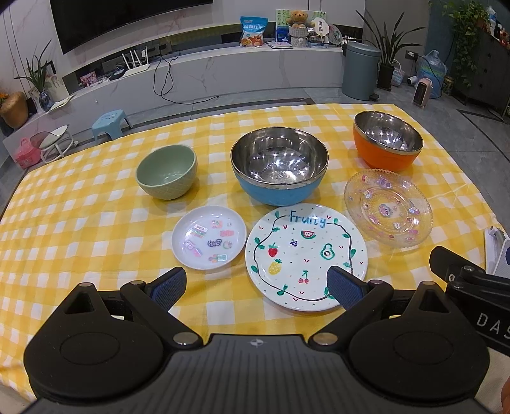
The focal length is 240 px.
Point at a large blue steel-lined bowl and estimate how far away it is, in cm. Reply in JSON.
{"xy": [279, 166], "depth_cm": 35.2}
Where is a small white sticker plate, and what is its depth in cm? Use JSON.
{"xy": [208, 240], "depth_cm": 31.2}
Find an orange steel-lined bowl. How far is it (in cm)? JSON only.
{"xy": [387, 139], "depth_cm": 38.1}
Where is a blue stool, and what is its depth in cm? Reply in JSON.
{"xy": [110, 123], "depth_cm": 117.1}
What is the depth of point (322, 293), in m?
0.253
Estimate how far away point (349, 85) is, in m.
1.447
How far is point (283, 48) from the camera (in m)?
1.374
